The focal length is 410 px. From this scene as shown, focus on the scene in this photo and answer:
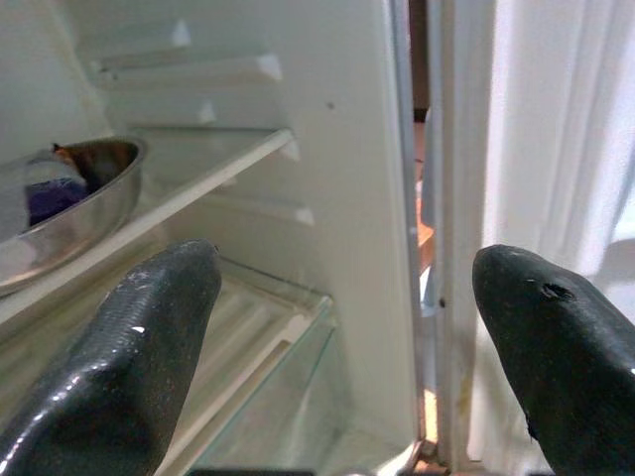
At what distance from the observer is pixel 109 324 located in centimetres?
6.1

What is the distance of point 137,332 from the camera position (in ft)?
0.20

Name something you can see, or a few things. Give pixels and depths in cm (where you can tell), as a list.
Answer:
- steel bowl (61, 217): 19.0 cm
- glass shelf (269, 318)

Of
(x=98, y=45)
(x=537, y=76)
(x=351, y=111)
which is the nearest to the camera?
(x=537, y=76)

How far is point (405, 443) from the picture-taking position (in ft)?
1.62

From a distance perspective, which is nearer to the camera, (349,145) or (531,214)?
(531,214)

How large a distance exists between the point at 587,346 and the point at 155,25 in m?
0.37

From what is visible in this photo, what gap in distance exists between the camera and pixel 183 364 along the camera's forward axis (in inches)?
3.05

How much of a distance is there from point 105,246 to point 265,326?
0.619 ft

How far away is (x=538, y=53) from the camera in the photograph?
186mm

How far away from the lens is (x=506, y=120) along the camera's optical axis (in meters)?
0.21

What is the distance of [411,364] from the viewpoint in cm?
40.7

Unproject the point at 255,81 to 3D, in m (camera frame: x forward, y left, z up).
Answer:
(0.305, 0.048, 0.117)

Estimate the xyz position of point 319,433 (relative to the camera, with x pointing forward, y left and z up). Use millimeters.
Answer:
(478, -1, -236)

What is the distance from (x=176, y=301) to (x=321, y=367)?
0.39 metres

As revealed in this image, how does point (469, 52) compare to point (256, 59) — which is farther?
point (256, 59)

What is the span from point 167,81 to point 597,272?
0.36 metres

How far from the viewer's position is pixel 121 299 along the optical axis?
0.217 feet
